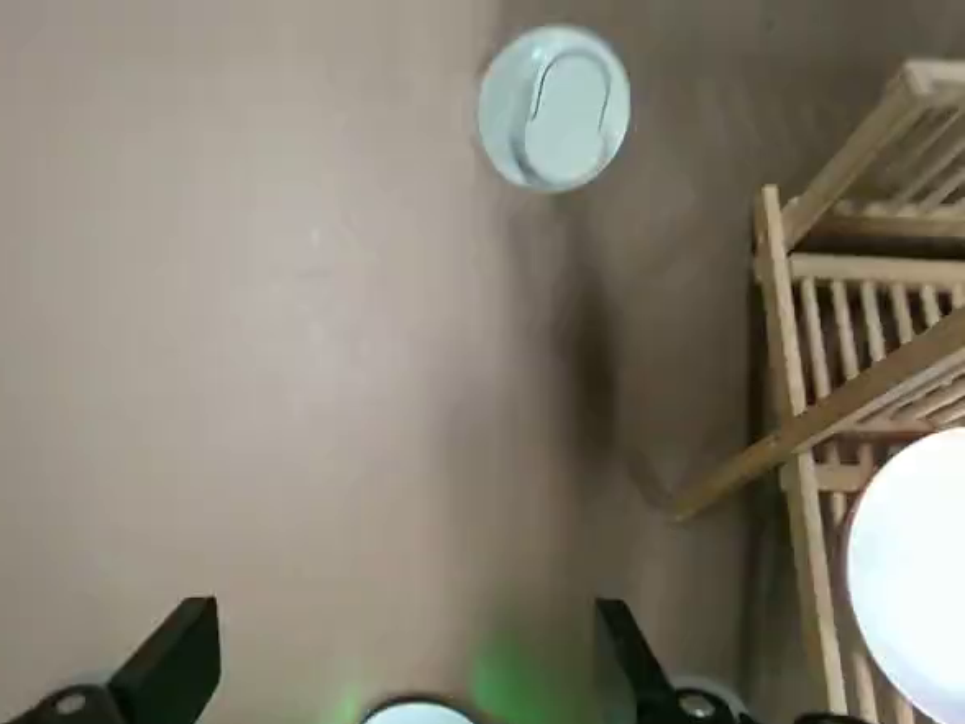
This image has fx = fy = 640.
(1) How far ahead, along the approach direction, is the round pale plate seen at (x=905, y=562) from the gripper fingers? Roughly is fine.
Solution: Roughly 23 cm.
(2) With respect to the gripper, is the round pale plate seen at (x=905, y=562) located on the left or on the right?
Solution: The round pale plate seen at (x=905, y=562)? right.
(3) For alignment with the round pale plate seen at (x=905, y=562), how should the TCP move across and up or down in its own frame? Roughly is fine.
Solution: Move the gripper 29 cm to the right and 8 cm down.
